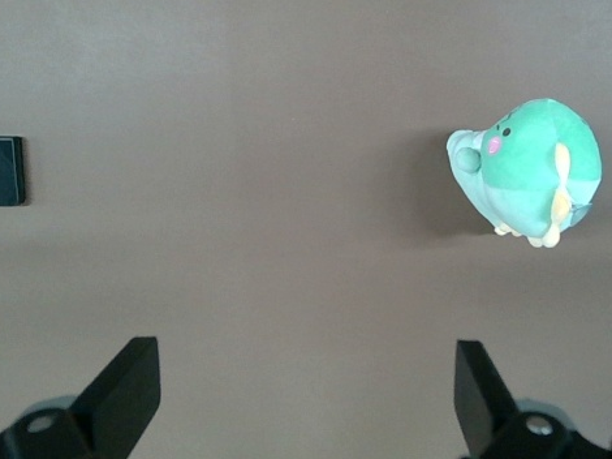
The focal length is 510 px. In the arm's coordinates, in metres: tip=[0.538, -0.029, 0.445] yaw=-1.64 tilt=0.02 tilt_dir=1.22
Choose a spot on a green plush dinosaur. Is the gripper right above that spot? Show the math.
Green plush dinosaur: at (529, 172)
Where the gripper would land: (341, 177)
Gap right in the picture ≈ 0.166 m
Gap up in the picture ≈ 0.025 m
Picture right, in the arm's axes = (cos(yaw), sin(yaw)) = (cos(-1.64), sin(-1.64)) = (-0.069, -0.998)
Picture up, in the arm's axes = (-sin(yaw), cos(yaw)) = (0.998, -0.069)
Move = gap right · picture right + gap up · picture up = 0.166 · (-0.069, -0.998) + 0.025 · (0.998, -0.069) = (0.013, -0.167) m
Goal = tip + move = (0.538, -0.029) + (0.013, -0.167) = (0.551, -0.196) m
Length of the move = √(0.013² + (-0.167)²) = 0.168 m
Lined up (within 0.02 m)? 0.168 ≥ 0.02, so no
